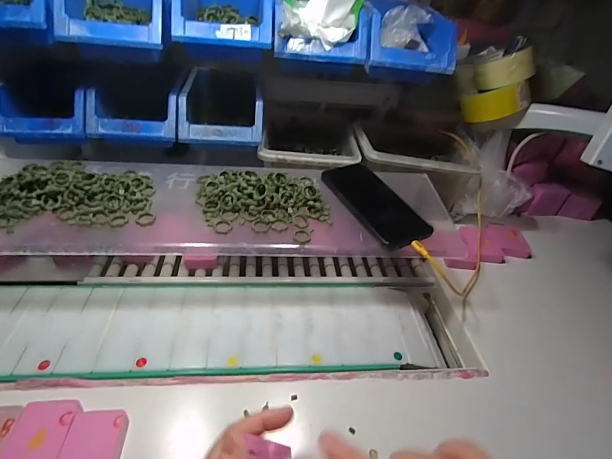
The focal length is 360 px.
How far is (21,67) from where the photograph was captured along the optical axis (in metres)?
0.550

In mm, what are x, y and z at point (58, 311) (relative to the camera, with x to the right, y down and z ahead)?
(-290, 95, 417)

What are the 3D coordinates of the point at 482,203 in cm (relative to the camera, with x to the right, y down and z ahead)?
(30.6, -4.5, 61.7)

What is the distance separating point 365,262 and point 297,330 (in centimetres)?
17.1

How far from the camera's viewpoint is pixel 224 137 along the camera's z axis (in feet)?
1.698

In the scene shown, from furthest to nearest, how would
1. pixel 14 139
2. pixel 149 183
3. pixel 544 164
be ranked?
pixel 544 164
pixel 14 139
pixel 149 183

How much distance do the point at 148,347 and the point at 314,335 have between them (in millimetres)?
187

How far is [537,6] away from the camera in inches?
33.24

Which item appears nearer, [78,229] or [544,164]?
[78,229]

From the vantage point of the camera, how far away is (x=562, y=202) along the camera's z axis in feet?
2.241

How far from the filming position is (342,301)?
0.473m

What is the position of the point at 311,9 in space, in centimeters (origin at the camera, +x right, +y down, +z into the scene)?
(0.7, -28.0, 44.4)

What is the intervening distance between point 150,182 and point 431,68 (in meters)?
0.407

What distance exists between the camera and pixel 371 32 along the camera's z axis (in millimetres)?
461

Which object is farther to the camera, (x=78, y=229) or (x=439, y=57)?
(x=439, y=57)

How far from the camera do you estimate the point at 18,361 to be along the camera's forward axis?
0.368 meters

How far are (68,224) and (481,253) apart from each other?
57.2 cm

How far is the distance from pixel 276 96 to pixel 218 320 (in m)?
0.436

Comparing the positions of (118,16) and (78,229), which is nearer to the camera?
(78,229)

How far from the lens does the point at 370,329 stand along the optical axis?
1.477 ft

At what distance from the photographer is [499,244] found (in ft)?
1.909

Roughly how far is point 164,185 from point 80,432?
0.923 feet

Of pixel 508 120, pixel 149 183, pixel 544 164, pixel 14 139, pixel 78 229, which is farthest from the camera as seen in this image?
pixel 544 164
